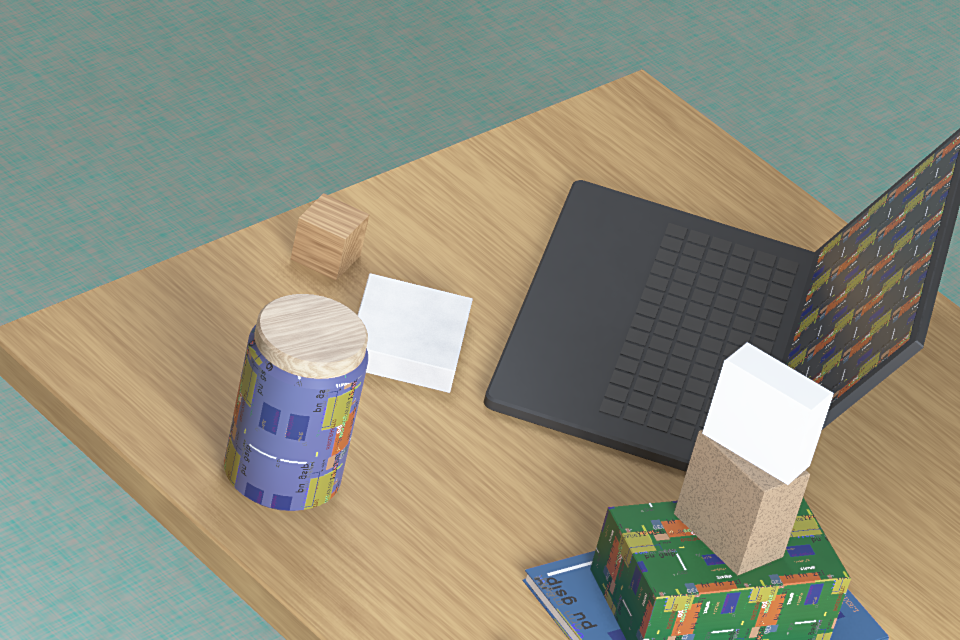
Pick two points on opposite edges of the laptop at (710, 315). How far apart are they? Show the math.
True size ≈ 34.6 cm
Edges: (506, 343), (939, 284)
Size in the image = √((939 - 506)² + (343 - 284)²) = 437 px
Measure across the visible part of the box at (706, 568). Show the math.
True size ≈ 18.2 cm
Edges: (590, 568), (844, 568)
Size in the image = 844 - 590 = 254 px
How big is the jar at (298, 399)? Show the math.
True size ≈ 15.8 cm
Edges: (276, 509), (319, 296)
Size in the image = √((319 - 276)² + (509 - 296)²) = 217 px
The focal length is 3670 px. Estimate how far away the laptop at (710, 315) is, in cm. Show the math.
Depth = focal length · true size / size in the image = 3670 · 34.6 / 437 = 290.6 cm
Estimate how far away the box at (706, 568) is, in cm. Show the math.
Depth = focal length · true size / size in the image = 3670 · 18.2 / 254 = 263.0 cm
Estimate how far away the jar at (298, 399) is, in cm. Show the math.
Depth = focal length · true size / size in the image = 3670 · 15.8 / 217 = 267.2 cm
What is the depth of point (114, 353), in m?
2.754
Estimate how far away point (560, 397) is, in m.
2.797
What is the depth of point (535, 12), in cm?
435.5
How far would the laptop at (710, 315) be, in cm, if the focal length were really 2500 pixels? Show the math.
Depth = focal length · true size / size in the image = 2500 · 34.6 / 437 = 197.9 cm
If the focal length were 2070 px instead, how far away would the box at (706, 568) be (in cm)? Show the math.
Depth = focal length · true size / size in the image = 2070 · 18.2 / 254 = 148.3 cm
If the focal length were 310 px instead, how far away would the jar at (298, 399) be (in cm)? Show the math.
Depth = focal length · true size / size in the image = 310 · 15.8 / 217 = 22.6 cm
